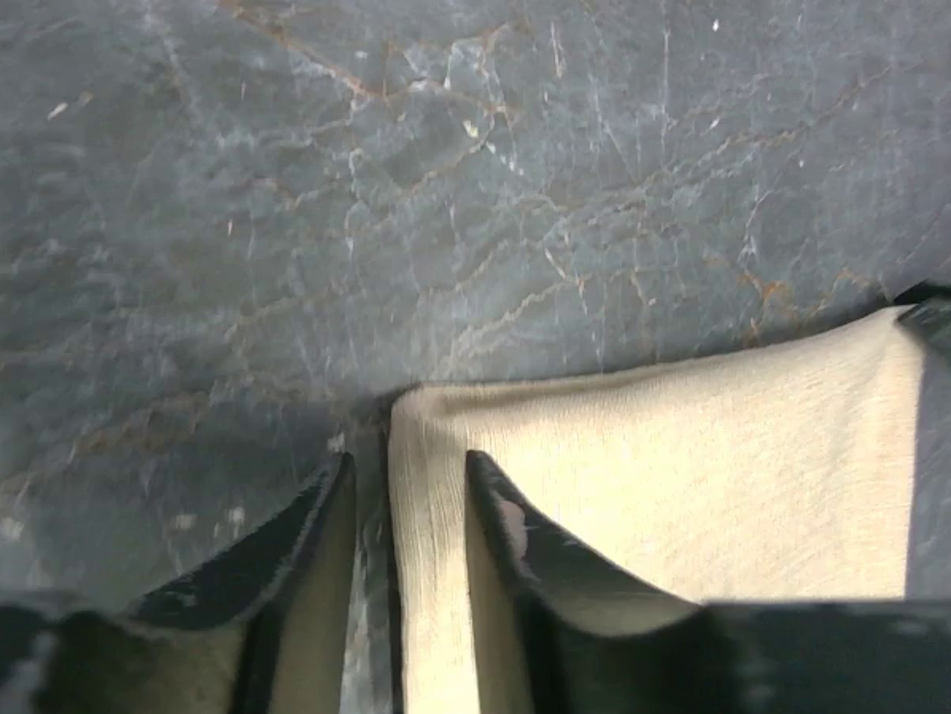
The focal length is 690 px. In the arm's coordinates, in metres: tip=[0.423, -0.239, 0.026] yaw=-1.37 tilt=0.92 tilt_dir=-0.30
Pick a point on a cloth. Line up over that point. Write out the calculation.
Cloth: pixel (721, 468)
Where the gripper would land: (387, 461)
Gap right in the image: about 0.126 m
Gap up in the image: about -0.018 m
Image right, in the arm's axes = (cos(yaw), sin(yaw)) = (cos(-1.37), sin(-1.37)) = (0.199, -0.980)
Image up, in the arm's axes = (-sin(yaw), cos(yaw)) = (0.980, 0.199)
Move = gap right * image right + gap up * image up = 0.126 * (0.199, -0.980) + (-0.018) * (0.980, 0.199) = (0.007, -0.127) m
Target = tip + move = (0.423, -0.239) + (0.007, -0.127) = (0.430, -0.366) m
Length of the move = sqrt(0.007^2 + (-0.127)^2) = 0.127 m
Lined up before moving (within 0.02 m)? 0.127 >= 0.02, so no
